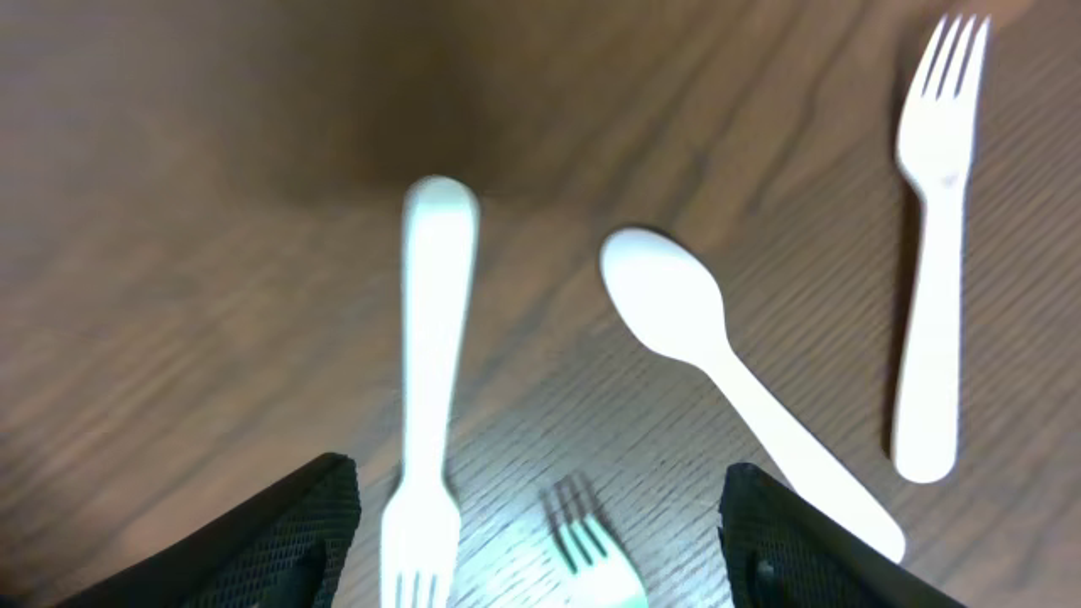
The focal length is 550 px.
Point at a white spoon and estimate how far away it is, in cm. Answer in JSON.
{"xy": [659, 281], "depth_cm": 19.2}
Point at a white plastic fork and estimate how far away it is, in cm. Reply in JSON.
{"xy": [602, 566], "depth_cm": 20.1}
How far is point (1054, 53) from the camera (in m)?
0.195
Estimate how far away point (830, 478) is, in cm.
20.2
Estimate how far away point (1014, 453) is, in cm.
20.5
